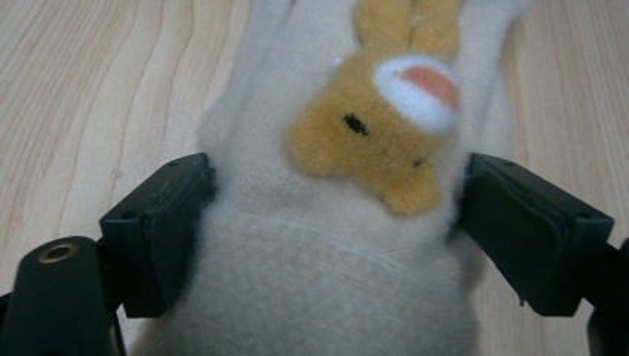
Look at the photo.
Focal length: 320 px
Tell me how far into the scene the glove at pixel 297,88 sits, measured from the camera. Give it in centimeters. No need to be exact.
Roughly 8cm

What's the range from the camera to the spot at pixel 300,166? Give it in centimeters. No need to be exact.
Roughly 7cm

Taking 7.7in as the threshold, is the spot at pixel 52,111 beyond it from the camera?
No

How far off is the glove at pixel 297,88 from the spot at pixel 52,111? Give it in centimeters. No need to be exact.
Roughly 11cm

